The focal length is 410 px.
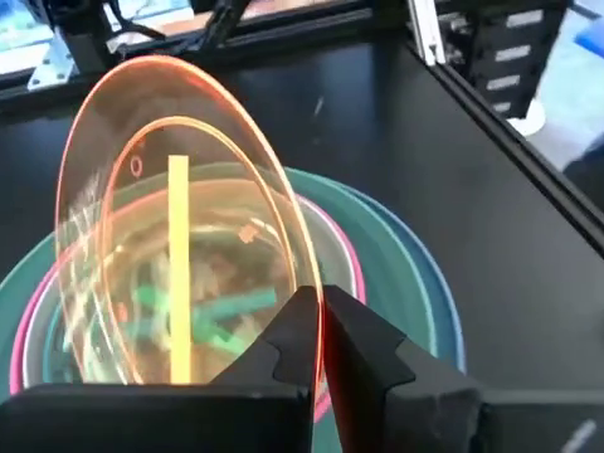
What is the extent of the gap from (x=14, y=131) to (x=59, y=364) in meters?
0.349

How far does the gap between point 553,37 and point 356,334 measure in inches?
25.43

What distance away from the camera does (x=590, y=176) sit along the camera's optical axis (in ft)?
1.817

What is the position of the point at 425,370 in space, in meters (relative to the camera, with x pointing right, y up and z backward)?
(0.019, -0.022, -0.063)

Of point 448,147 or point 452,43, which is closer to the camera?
point 448,147

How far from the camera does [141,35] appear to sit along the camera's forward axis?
49.7 centimetres

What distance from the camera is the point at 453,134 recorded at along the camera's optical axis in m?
0.358

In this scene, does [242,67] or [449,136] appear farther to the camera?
[242,67]

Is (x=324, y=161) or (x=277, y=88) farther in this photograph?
(x=277, y=88)

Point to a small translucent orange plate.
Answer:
(174,215)

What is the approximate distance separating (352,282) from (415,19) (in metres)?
0.348

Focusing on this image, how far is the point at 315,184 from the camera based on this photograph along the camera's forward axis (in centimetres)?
27.7

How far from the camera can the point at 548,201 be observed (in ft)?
0.979

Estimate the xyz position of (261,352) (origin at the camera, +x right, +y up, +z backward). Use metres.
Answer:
(-0.007, -0.021, -0.067)

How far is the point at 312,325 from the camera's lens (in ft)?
0.262

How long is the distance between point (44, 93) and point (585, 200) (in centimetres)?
54.6

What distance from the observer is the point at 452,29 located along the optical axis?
54.5 centimetres

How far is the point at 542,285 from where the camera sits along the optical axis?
0.255 meters
